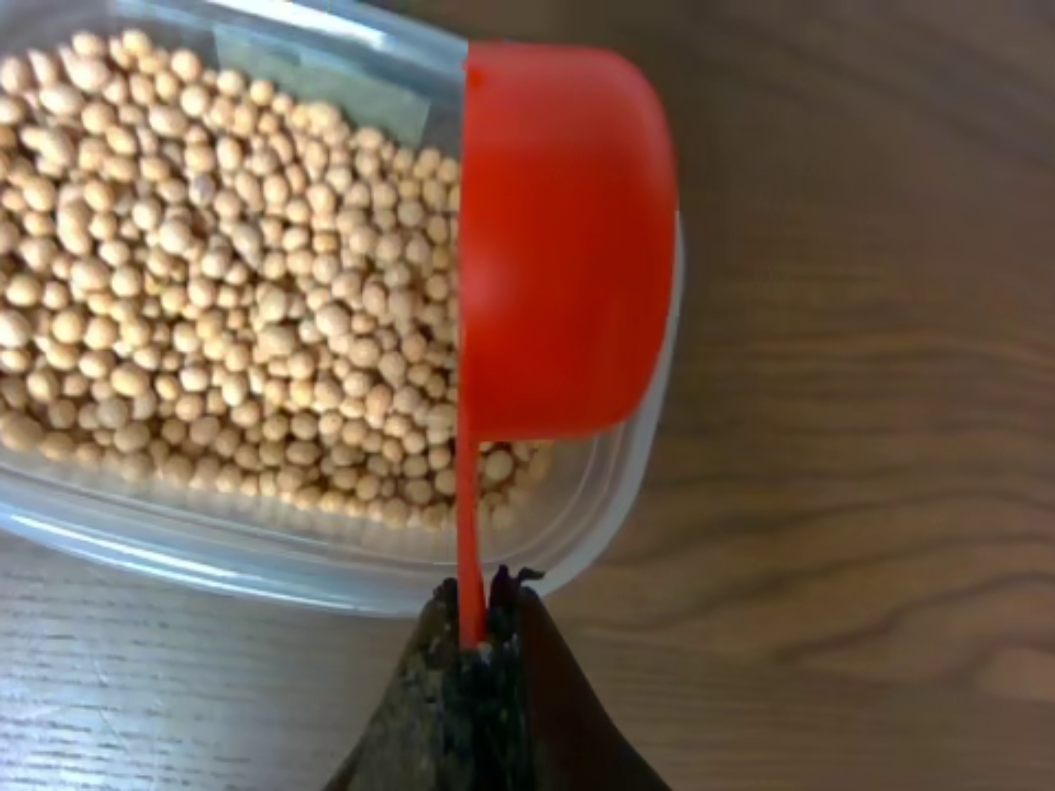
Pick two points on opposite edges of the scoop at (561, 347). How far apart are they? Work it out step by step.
Real size ≈ 2.8 cm
Edge pixels: (460, 344), (657, 350)
Size in pixels = sqrt((657 - 460)^2 + (350 - 344)^2) = 197 px
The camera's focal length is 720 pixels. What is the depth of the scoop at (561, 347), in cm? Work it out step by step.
Distance from the camera = focal length * real size / size in pixels = 720 * 2.8 / 197 = 10.2 cm
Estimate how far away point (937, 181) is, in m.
0.255
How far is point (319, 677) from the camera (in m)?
0.210
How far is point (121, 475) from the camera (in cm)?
14.8
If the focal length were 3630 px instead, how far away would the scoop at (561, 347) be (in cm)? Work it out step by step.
Distance from the camera = focal length * real size / size in pixels = 3630 * 2.8 / 197 = 51.6 cm
